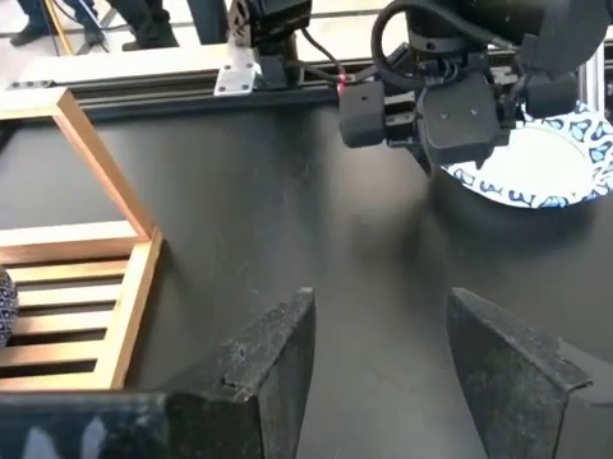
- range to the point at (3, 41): 277 cm
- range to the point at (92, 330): 36 cm
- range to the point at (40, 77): 64 cm
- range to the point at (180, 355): 34 cm
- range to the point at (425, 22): 27 cm
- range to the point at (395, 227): 39 cm
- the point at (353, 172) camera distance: 44 cm
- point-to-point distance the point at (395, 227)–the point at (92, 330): 28 cm
